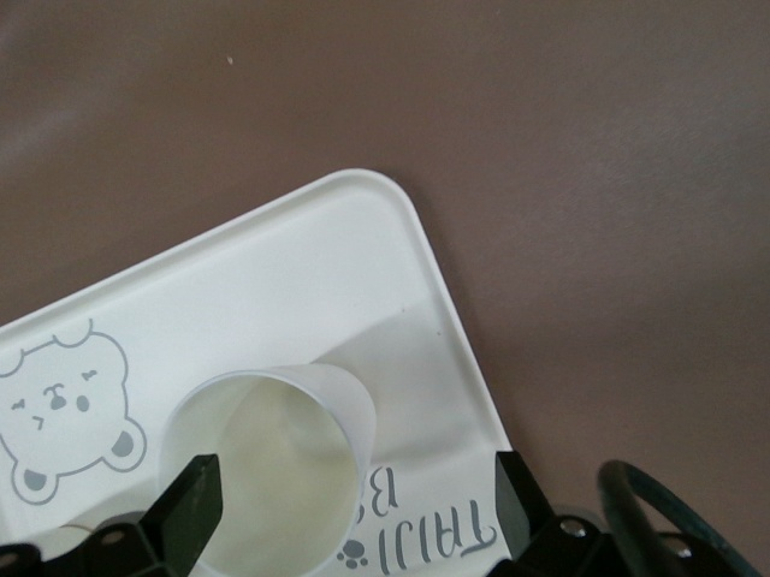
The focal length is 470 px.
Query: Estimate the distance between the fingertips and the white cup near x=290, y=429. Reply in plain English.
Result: About 88 millimetres from the white cup near x=290, y=429.
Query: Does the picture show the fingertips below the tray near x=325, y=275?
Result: Yes.
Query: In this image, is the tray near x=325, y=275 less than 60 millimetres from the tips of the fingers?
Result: no
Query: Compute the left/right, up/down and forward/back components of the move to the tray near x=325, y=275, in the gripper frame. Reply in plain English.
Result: Shift 21 millimetres left, 58 millimetres up and 89 millimetres forward.
